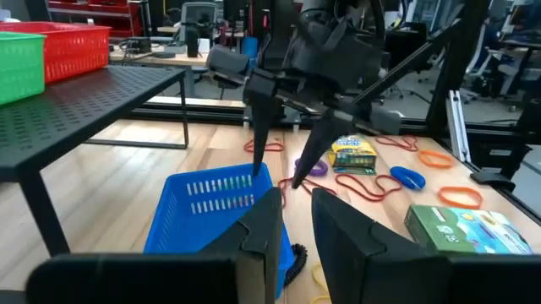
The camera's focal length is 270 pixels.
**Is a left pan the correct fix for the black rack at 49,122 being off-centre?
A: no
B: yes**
B: yes

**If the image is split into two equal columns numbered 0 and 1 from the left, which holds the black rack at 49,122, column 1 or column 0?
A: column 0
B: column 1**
A: column 0

